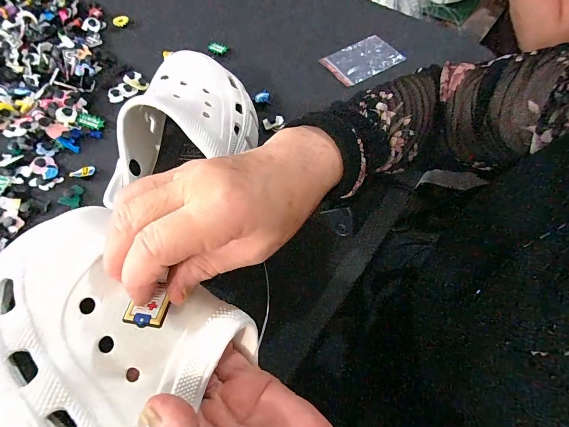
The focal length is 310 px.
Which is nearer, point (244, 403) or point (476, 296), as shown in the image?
point (244, 403)

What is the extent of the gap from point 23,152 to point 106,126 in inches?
3.91

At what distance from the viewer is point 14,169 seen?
0.369m

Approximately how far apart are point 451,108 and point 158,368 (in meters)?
0.295

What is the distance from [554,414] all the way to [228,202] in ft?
0.936

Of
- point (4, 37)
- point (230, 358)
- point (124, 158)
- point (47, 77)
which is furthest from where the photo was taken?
point (4, 37)

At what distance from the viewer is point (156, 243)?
135 millimetres

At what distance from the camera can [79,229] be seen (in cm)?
18.8

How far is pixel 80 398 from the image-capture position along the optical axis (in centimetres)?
15.4

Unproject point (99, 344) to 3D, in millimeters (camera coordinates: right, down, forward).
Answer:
(-99, 70, 164)

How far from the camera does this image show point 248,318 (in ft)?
0.596

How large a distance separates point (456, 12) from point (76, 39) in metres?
0.764

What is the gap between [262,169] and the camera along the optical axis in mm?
167

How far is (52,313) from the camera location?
163mm

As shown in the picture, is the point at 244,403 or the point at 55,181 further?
the point at 55,181

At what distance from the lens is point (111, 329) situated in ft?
0.548

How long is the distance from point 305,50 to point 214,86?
42.1 cm

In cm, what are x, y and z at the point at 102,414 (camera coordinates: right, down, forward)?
(-9.1, 10.1, 15.4)

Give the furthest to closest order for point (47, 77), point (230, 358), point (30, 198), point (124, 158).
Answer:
point (47, 77), point (30, 198), point (124, 158), point (230, 358)

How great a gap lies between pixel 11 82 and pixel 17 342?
1.479 ft

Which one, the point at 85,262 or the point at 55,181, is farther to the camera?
the point at 55,181

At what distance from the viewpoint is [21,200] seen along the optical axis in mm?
346

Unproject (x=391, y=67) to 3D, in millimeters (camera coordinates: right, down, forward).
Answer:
(157, -216, 453)
